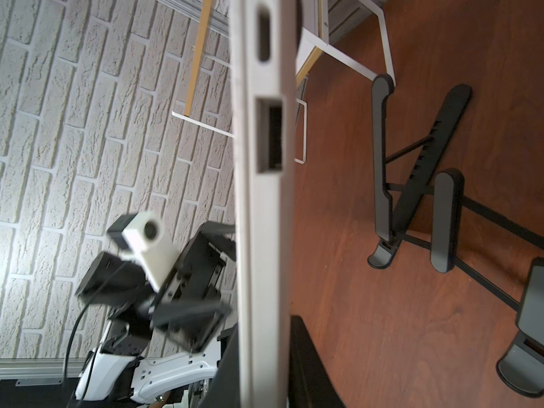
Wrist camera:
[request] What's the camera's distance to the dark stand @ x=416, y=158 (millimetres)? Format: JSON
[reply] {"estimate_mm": 345}
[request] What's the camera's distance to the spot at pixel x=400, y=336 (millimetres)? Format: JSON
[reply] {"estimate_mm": 313}
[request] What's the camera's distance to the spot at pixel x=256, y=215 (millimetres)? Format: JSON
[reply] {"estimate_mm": 46}
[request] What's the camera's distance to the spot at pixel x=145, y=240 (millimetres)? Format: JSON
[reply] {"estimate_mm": 247}
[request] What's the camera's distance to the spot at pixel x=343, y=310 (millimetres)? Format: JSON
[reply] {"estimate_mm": 415}
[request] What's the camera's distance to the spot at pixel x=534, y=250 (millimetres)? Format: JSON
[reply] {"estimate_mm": 215}
